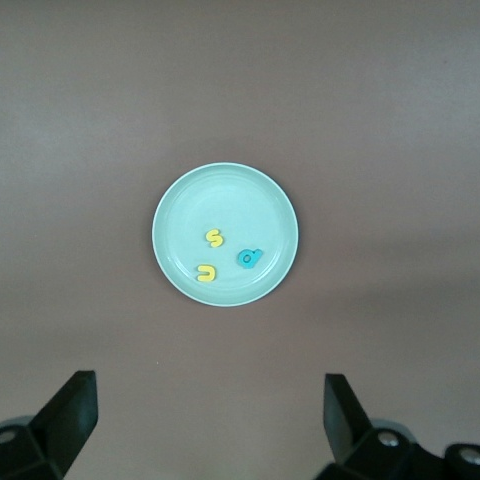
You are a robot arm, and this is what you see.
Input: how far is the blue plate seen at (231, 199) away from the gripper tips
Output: 393 millimetres.
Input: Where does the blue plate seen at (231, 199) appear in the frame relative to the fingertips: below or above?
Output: Above.
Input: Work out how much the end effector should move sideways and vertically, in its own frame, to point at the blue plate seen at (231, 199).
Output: 3 millimetres to the right / 74 millimetres up.
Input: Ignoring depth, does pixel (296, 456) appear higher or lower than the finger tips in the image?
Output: Lower.
